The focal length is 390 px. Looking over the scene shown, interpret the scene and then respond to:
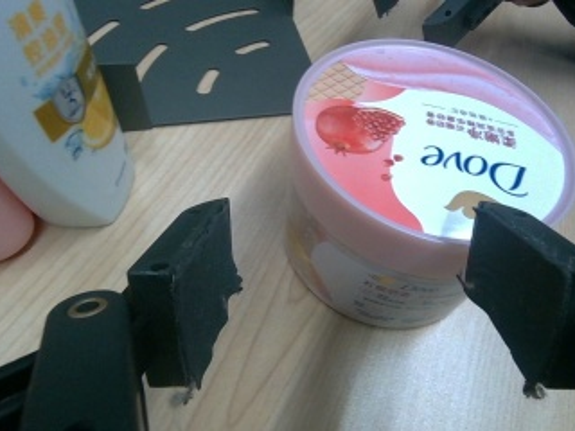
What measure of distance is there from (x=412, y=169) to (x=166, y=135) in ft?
0.468

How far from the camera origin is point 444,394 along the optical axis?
14.5 centimetres

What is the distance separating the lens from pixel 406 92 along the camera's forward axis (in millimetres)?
135

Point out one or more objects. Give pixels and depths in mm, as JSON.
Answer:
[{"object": "Dove jar", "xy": [428, 176], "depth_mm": 113}]

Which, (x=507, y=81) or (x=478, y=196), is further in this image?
(x=507, y=81)

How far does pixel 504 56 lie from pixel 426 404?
0.263 metres

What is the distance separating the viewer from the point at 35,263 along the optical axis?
166mm

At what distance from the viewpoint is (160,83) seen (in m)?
0.232

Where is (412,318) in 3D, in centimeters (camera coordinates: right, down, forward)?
(4.8, 3.9, 14.5)

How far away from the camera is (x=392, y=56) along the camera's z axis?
14.8 cm

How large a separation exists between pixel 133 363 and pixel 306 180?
73 millimetres

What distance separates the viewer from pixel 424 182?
0.112 meters

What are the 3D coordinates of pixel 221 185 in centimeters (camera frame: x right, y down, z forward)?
(-3.2, -1.5, 19.5)

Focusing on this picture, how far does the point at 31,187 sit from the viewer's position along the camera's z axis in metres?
0.138

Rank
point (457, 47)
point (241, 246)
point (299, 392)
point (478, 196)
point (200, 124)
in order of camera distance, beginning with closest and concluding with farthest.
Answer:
point (478, 196), point (299, 392), point (241, 246), point (200, 124), point (457, 47)

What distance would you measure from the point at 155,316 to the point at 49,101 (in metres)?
0.089

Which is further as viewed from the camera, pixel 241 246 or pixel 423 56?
pixel 241 246

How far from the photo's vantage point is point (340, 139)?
12.0 cm
